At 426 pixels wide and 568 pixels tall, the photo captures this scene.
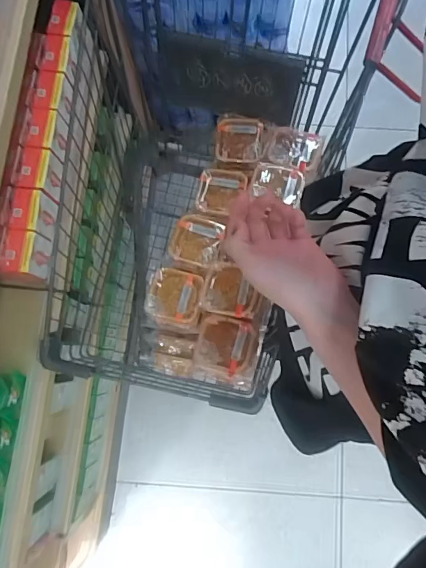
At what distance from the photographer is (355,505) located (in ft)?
4.233

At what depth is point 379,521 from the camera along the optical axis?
1271 mm

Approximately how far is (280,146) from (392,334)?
2.024 ft

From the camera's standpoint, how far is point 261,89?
799mm

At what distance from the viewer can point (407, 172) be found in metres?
0.315

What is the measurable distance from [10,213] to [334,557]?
1304 millimetres

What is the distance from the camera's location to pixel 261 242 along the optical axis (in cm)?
40.1

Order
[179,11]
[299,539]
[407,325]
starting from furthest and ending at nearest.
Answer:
[299,539] > [179,11] > [407,325]

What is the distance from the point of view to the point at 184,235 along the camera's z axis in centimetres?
81.4

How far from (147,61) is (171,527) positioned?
1321mm

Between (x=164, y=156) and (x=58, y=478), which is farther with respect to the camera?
(x=164, y=156)

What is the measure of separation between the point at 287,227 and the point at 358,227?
0.065 metres

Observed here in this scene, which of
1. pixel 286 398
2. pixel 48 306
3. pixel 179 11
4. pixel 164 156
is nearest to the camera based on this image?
pixel 286 398

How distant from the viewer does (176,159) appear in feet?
3.421

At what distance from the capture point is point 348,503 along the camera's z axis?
1.294 metres

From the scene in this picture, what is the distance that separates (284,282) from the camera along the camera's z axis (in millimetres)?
344

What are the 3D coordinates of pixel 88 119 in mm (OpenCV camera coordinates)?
(-209, -278, 724)

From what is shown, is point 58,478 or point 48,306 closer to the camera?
point 48,306

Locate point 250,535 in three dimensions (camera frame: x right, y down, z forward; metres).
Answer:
(0.117, 0.766, 1.331)

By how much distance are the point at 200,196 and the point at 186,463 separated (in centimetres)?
89.5

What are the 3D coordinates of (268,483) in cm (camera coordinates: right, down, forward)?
(17.1, 61.0, 133.0)

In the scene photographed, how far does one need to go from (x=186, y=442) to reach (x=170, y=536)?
27.4cm

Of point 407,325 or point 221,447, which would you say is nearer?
point 407,325
